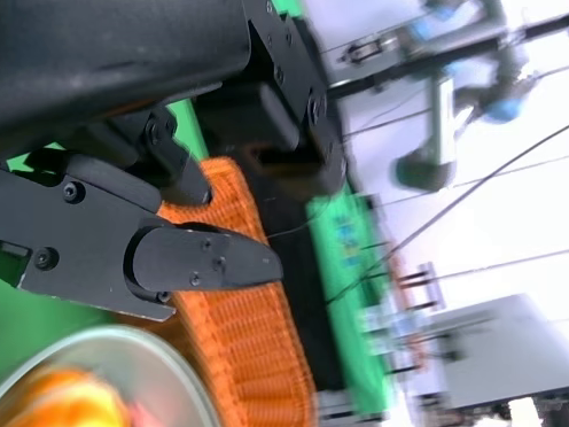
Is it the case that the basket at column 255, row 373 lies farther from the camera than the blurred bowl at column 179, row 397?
yep
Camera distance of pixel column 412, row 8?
I'd say 1.645 m.
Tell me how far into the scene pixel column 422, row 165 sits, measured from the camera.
Pixel column 422, row 165 sits about 1.443 m away.
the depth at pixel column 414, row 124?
It's 1.768 m away.
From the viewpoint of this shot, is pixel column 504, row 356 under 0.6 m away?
nope
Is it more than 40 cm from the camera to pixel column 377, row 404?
yep
